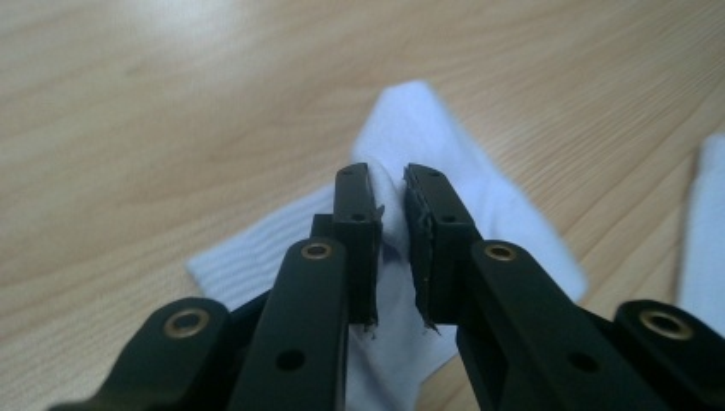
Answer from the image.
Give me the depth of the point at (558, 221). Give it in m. roughly 0.144 m
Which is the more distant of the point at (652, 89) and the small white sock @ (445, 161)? the point at (652, 89)
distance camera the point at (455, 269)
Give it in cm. roughly 8.3 cm
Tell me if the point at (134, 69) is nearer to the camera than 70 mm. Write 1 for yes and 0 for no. 0
